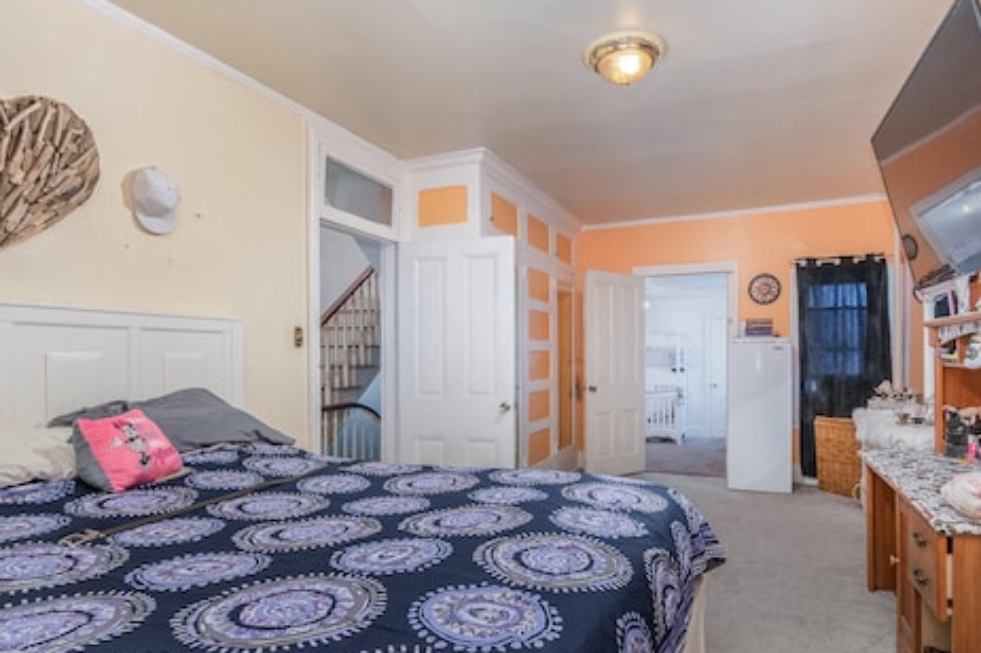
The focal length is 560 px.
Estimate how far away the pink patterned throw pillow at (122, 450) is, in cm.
166.7
